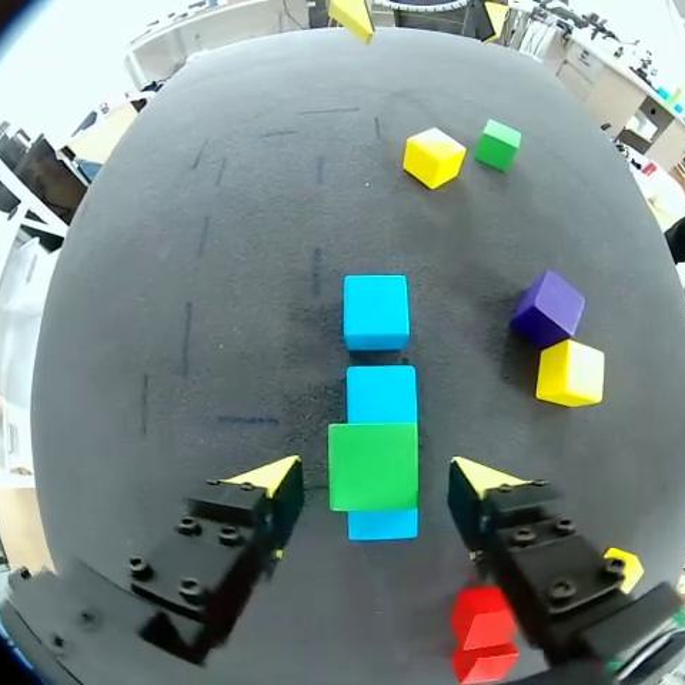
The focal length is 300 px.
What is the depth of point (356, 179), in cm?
19.3
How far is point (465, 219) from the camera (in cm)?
18.9
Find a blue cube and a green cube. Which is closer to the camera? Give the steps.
Blue cube: at (376, 324), depth ≈ 13.6 cm
Green cube: at (371, 455), depth ≈ 9.6 cm
Compare the depths: 9.6 < 13.6
Answer: green cube
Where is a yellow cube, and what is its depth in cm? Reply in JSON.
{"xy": [435, 156], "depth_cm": 16.5}
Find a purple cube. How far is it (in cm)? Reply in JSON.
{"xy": [550, 313], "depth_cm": 14.2}
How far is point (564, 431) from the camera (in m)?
0.158
